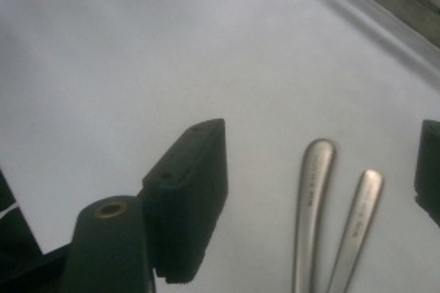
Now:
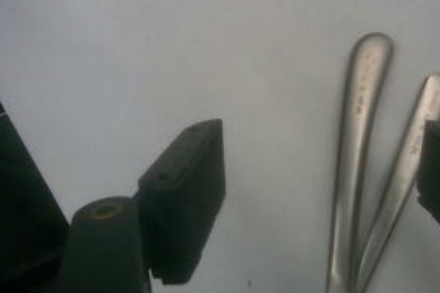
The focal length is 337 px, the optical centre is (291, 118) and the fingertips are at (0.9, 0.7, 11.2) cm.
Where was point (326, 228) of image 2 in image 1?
out of view
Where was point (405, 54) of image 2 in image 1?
[345, 155]
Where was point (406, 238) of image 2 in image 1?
out of view
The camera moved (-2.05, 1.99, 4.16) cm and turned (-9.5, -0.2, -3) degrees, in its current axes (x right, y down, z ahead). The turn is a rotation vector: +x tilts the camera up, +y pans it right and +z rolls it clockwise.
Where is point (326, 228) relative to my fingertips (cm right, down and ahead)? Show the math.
In image 1: out of view, so can't triangulate
Estimated depth: about 14.8 cm
Right of the camera = (x - centre x) * depth / focal length = (326 - 291) * 14.8 / 337 = 1.5 cm
Down from the camera = (y - centre y) * depth / focal length = (228 - 118) * 14.8 / 337 = 4.8 cm
Offset = (right, down, depth) - fingertips = (1.5, 4.8, 14.8) - (0.9, 0.7, 11.2) = (0.6, 4.1, 3.6) cm
Would closing now pinch that exact spot? no
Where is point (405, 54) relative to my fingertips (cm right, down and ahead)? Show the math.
In image 1: (345, 155)
Lens distortion: small
Without the rotation = (345, 155) rotated by (9.5, 0.2, 3) degrees = (345, 102)
Disparity in x = 345 - 405 = -60 px
Pixels from centre = 345 - 291 = 54 px
Depth = (focal length * move right - pixels from centre * move ahead) / disparity = (337 * (-2.05) - 54 * 4.16) / (-60) = (-690.85 - 224.64) / (-60) = -915.49 / (-60) = 15.3 cm
Right of the camera = (x - centre x) * depth / focal length = (405 - 291) * 15.3 / 337 = 5.2 cm
Down from the camera = (y - centre y) * depth / focal length = (54 - 118) * 15.3 / 337 = -2.9 cm
Offset = (right, down, depth) - fingertips = (5.2, -2.9, 15.3) - (0.9, 0.7, 11.2) = (4.3, -3.6, 4.1) cm
Would closing now pinch that exact spot? no
